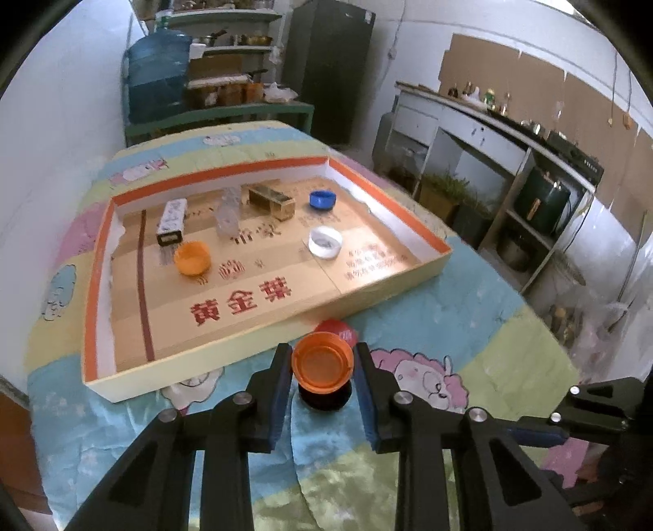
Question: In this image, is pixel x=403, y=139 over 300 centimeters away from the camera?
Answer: No

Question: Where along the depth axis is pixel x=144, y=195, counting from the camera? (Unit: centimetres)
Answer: 22 centimeters

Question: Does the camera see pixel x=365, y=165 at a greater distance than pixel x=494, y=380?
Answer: Yes

